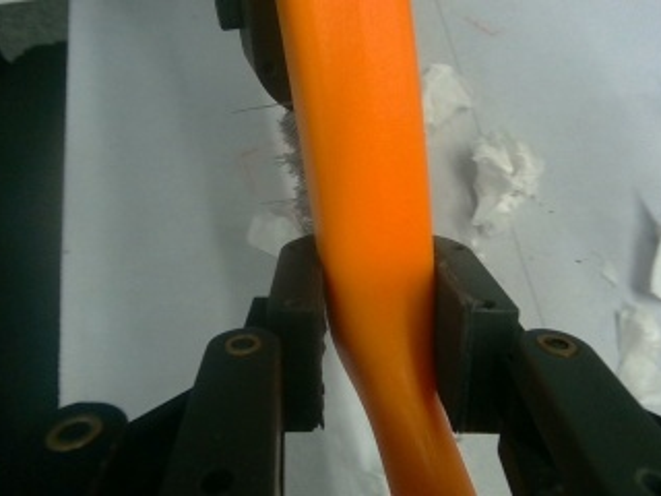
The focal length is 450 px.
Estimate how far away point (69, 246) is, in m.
0.198
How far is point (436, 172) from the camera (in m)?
0.211
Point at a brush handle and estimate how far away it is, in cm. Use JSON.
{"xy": [350, 36], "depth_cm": 7.8}
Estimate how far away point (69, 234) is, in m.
0.200
